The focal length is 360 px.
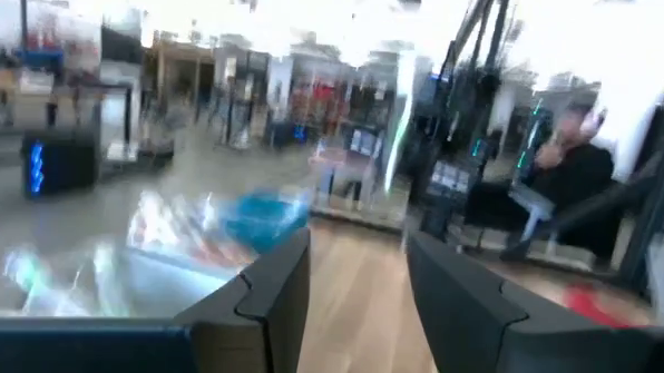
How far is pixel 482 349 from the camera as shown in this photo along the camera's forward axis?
65 millimetres

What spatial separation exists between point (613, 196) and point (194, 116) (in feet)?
15.393

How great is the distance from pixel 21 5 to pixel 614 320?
4445mm

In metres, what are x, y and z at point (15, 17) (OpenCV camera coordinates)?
(-2.778, -1.484, 3.112)

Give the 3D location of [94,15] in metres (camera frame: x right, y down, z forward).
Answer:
(-2.345, -1.692, 3.504)

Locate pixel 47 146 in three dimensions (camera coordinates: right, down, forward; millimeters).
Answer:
(-2290, -323, 2844)

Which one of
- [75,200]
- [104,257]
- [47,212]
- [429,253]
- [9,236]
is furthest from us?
[75,200]

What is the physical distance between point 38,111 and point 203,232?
3.811 metres

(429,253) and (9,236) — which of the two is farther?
(9,236)

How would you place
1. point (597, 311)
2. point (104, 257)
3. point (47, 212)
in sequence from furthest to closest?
1. point (47, 212)
2. point (597, 311)
3. point (104, 257)

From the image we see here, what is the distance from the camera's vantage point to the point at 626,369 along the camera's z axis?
3.8 centimetres

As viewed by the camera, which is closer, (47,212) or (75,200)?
(47,212)

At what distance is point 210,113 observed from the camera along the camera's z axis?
466.2 centimetres

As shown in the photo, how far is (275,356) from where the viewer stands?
6.3 centimetres

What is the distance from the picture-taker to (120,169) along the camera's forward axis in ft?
11.742

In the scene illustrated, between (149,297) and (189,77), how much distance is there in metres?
4.698

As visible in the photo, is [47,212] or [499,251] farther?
[47,212]

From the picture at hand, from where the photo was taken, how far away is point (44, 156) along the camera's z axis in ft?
9.295

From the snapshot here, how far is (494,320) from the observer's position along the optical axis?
0.061m

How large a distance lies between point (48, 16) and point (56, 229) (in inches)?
87.69

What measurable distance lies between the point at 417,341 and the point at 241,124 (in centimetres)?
458.2

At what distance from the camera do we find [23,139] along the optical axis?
285.6cm

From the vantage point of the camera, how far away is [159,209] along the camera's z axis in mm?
435
